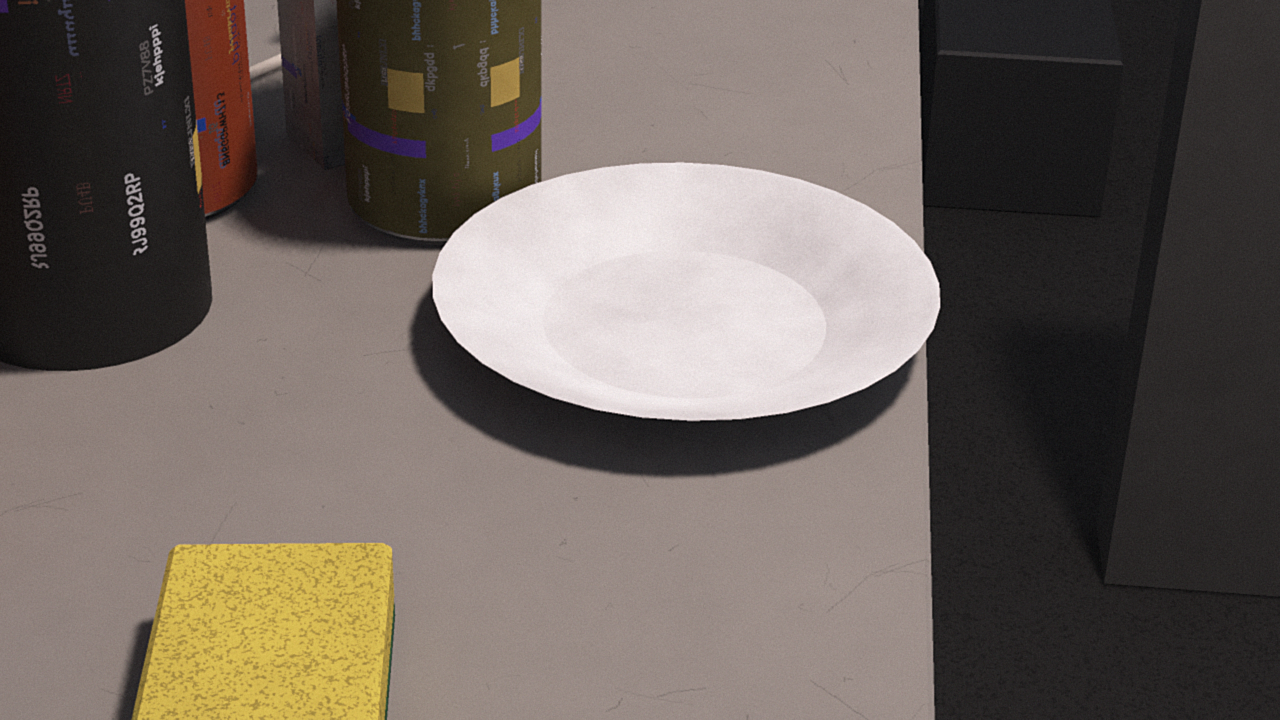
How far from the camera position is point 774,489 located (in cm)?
70.0

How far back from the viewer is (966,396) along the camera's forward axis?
8.109ft

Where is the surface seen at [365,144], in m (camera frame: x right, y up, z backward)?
(-0.100, 0.079, -0.812)

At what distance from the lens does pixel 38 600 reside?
645mm

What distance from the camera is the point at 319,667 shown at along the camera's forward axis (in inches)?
22.93

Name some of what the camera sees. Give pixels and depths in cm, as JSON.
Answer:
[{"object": "plate", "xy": [686, 291], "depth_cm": 79.4}]

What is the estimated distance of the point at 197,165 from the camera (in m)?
0.756

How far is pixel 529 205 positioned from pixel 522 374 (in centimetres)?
11.5

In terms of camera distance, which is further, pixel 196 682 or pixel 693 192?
pixel 693 192

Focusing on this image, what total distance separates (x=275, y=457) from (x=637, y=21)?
365mm

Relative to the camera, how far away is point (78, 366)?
74.8 cm

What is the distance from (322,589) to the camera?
610 mm

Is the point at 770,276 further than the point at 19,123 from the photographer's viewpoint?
Yes

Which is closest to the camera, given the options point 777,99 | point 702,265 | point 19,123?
point 19,123

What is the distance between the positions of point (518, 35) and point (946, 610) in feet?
4.739

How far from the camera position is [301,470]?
703mm

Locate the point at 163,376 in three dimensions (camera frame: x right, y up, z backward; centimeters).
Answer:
(-16.0, -0.6, -74.7)

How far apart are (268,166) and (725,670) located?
0.345 meters
